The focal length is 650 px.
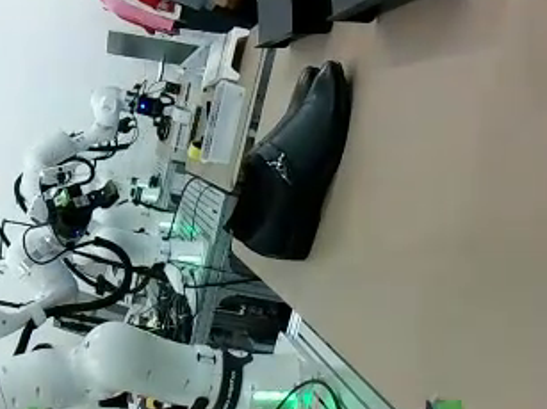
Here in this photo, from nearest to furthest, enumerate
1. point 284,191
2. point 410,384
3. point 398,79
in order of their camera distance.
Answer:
1. point 410,384
2. point 398,79
3. point 284,191

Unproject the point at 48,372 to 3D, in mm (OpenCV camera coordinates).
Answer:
(-369, 277, 995)

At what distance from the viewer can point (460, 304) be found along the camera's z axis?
0.50 m

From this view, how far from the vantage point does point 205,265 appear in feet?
7.13

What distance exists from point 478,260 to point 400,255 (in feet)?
0.44

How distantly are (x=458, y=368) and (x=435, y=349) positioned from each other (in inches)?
1.63

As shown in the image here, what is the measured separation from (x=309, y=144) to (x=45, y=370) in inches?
22.60

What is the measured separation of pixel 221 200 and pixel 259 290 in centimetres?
35.9

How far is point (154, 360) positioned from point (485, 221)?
0.69 m

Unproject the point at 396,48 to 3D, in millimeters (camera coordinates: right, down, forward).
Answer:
(144, -181, 729)

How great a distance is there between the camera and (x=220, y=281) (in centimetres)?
219.1

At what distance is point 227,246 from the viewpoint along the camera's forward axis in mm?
2186

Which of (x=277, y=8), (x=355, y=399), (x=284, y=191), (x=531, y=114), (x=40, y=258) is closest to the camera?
(x=531, y=114)

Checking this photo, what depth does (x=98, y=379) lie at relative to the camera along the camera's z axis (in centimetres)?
99.9

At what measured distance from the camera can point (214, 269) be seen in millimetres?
2186

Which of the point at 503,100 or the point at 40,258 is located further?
the point at 40,258

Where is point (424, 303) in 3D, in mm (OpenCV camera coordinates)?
(134, 86, 555)

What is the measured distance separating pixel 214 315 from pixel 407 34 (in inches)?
65.43

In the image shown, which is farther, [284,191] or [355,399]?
[355,399]

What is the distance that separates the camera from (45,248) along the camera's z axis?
4.160 ft

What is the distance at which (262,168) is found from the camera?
841mm

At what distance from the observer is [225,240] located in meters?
2.18

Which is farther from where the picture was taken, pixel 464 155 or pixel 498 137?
pixel 464 155
